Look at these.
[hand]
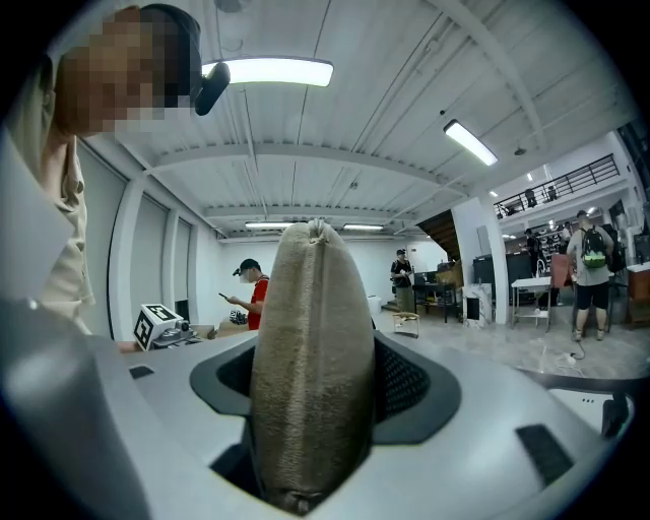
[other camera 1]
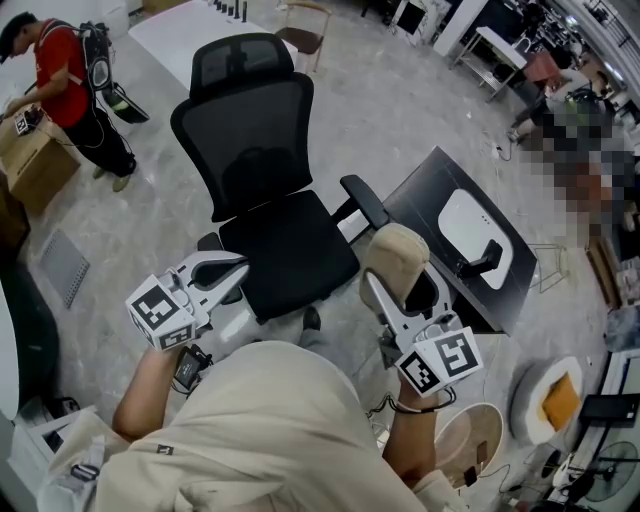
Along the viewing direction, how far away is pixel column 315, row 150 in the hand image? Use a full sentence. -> Pixel column 315, row 150 in the hand image has a depth from the camera of 5.8 ft.
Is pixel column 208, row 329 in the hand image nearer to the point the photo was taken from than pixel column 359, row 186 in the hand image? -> yes
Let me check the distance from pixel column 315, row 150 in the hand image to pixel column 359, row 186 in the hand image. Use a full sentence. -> The actual distance between pixel column 315, row 150 in the hand image and pixel column 359, row 186 in the hand image is close to 4.3 ft.
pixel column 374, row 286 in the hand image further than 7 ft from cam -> yes
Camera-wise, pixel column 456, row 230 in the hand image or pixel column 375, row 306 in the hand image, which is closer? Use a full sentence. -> Out of pixel column 456, row 230 in the hand image and pixel column 375, row 306 in the hand image, closest to the camera is pixel column 456, row 230 in the hand image.
